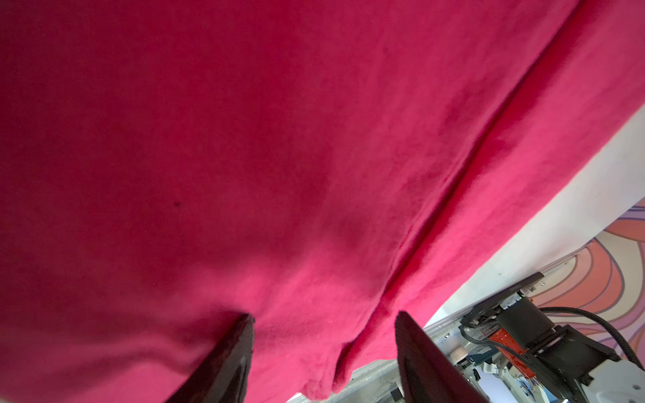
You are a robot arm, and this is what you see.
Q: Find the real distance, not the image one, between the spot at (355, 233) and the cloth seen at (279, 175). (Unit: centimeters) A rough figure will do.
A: 5 cm
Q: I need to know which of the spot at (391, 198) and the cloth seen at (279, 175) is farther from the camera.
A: The spot at (391, 198)
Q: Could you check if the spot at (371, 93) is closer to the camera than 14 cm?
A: Yep
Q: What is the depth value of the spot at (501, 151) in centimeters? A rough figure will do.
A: 9 cm
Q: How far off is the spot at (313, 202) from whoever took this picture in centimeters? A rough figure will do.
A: 8 cm
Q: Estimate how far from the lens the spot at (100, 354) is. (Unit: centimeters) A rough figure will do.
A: 7 cm
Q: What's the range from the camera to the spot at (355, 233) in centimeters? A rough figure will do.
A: 10 cm
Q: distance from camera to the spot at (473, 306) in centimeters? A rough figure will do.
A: 35 cm
